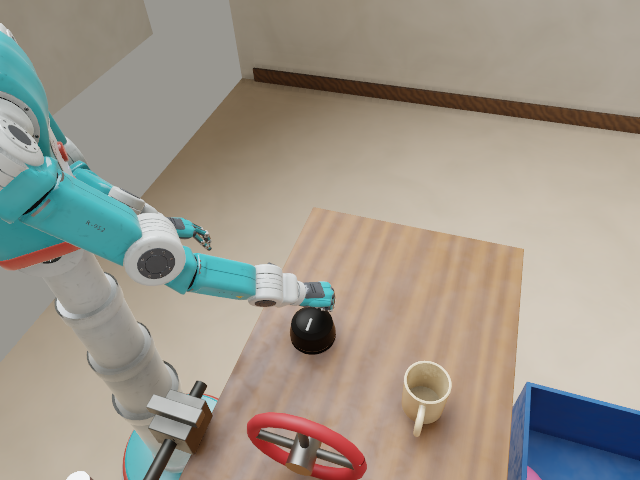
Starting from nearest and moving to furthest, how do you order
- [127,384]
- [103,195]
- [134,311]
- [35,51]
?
[103,195], [127,384], [134,311], [35,51]

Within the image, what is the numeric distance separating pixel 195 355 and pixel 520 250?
1.281 meters

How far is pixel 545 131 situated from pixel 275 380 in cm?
246.2

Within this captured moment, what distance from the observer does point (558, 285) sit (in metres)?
2.048

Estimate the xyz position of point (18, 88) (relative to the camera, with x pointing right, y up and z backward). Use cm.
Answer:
(-36.1, 18.1, -59.4)

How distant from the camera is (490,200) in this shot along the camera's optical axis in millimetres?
2415

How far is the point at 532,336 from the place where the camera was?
1889mm

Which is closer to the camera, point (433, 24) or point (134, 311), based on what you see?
point (134, 311)

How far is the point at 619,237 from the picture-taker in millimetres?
2216

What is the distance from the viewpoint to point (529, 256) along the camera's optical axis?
2.162 meters

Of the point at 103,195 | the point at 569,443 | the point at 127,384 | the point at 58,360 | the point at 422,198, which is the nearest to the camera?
the point at 103,195

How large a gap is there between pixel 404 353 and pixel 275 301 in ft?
0.955

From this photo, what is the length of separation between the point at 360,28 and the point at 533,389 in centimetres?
217.9

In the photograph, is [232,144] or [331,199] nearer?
[331,199]

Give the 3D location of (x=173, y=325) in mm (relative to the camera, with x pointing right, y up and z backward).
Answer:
(-588, -343, -1990)

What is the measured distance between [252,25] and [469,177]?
5.307 feet

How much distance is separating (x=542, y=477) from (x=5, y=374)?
191.5cm

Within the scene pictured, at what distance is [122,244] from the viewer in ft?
2.118

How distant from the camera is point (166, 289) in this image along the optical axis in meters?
2.118

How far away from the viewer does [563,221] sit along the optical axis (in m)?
2.298

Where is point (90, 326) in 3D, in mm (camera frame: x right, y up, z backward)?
(-428, -161, -925)

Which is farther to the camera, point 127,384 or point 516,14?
point 516,14

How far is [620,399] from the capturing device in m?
1.706
